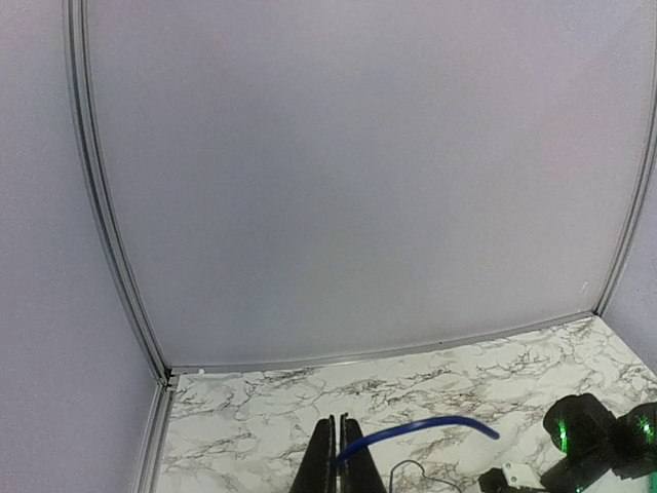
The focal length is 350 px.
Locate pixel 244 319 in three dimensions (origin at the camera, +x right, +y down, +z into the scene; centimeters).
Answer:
(-17.8, 13.1, 66.2)

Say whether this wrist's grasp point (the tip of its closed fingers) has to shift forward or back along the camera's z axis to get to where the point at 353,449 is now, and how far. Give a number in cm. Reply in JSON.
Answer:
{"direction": "back", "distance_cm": 1.9}

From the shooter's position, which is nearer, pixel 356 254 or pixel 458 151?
pixel 458 151

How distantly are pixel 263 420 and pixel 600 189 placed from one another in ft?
2.89

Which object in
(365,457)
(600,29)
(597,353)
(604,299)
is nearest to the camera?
(365,457)

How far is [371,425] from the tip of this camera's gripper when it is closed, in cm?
54.6

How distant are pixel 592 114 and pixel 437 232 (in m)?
0.44

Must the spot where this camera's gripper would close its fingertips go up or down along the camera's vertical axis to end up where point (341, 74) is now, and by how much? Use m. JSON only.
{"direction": "up", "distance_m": 0.322}

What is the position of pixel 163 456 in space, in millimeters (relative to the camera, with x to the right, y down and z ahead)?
(-304, 361, 493)

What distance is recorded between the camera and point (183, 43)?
1.363 feet

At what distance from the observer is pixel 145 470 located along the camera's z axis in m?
0.47

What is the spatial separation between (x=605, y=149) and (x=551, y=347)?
48.3 centimetres

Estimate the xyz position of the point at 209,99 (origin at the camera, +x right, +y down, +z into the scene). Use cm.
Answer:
(-18.8, -23.2, 46.4)

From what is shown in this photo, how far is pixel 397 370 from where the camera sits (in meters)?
0.69

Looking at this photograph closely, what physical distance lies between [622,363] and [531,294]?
1.031 feet

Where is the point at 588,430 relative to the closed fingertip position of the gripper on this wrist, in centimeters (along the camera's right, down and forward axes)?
(28.6, 14.7, 19.1)

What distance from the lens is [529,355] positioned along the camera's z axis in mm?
692

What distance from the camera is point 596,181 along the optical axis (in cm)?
62.7

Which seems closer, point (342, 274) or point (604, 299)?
point (342, 274)

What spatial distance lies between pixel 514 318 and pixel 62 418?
93.6cm

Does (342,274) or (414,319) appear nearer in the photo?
(342,274)

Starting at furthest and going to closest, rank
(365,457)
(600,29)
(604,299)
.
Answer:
(604,299), (600,29), (365,457)

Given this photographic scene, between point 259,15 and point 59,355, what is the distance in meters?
0.56

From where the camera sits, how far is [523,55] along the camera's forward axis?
0.48 metres

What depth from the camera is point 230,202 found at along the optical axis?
548 mm

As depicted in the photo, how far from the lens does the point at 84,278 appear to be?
456mm

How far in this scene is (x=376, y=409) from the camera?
603 millimetres
